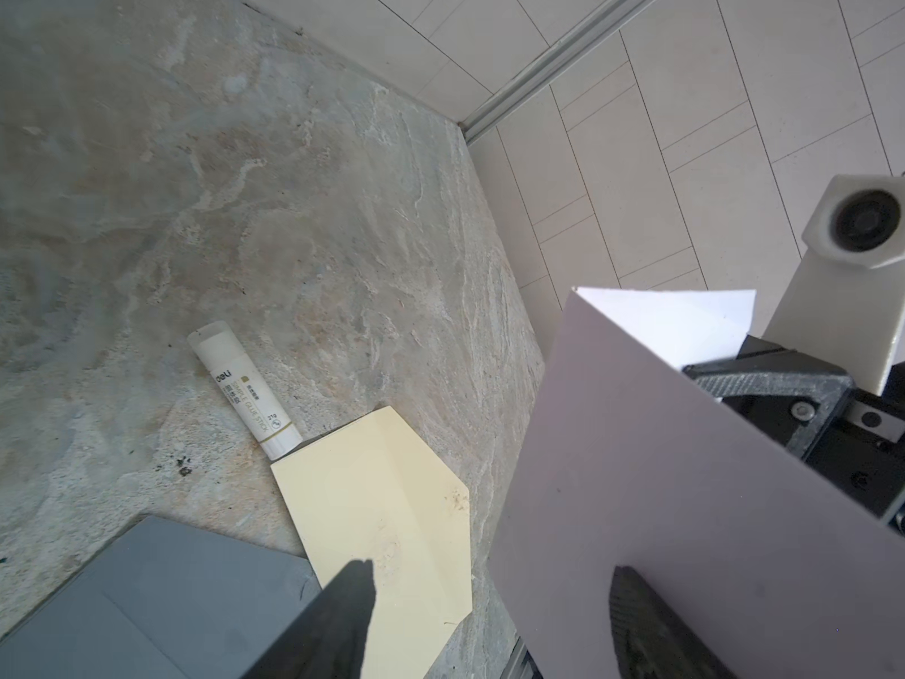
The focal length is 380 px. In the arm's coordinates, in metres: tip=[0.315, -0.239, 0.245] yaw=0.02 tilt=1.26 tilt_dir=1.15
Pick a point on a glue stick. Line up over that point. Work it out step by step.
Glue stick: at (211, 340)
Spot straight below the gripper: (155, 611)
Error right in the image ≈ -0.032 m, after correcting for the viewing angle (in raw pixels, the point is right of the landing spot)
Error up in the image ≈ 0.145 m
Image right, in the arm's axes = (cos(yaw), sin(yaw)) = (cos(0.02), sin(0.02)) = (1.000, 0.020)
Image up, in the arm's axes = (-sin(yaw), cos(yaw)) = (-0.020, 1.000)
Move = error right × image right + error up × image up = -0.032 × (1.000, 0.020) + 0.145 × (-0.020, 1.000) = (-0.035, 0.144) m
Goal = tip + move = (0.315, -0.239) + (-0.035, 0.144) = (0.280, -0.095) m
Distance to move = √((-0.035)² + 0.144²) = 0.148 m
Lined up already (within 0.02 m)? 0.148 ≥ 0.02, so no
